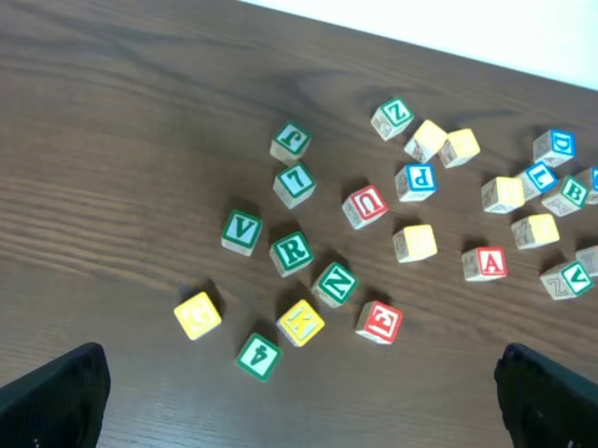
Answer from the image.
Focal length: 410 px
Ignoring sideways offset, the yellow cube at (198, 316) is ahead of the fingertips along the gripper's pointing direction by 8.0 inches.
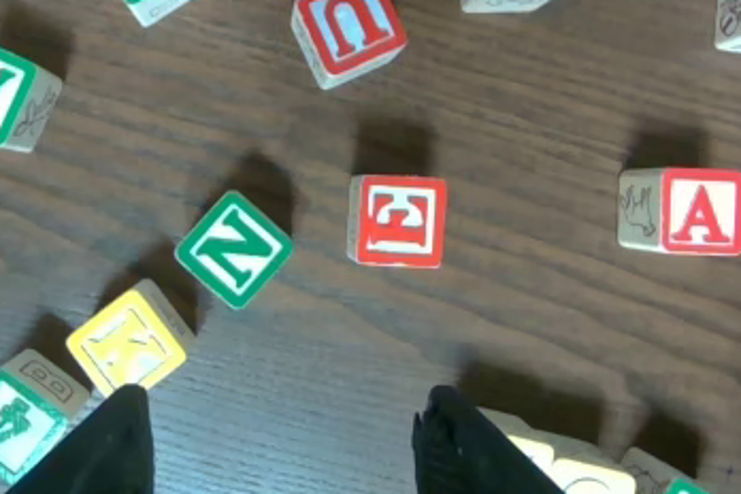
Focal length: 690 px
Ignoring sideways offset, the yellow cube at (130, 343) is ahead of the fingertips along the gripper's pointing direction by 4.4 inches.
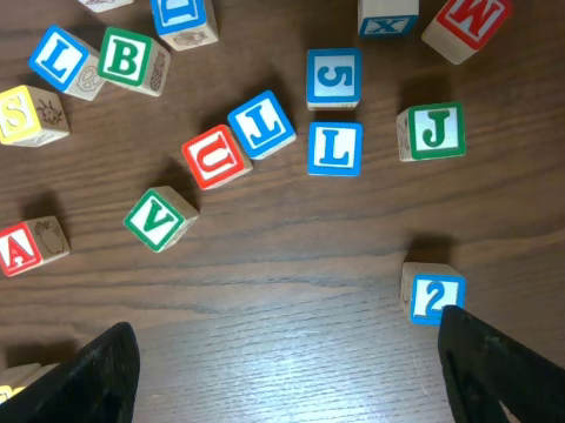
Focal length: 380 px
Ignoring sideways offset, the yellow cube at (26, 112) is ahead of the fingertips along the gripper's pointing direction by 6.5 inches.
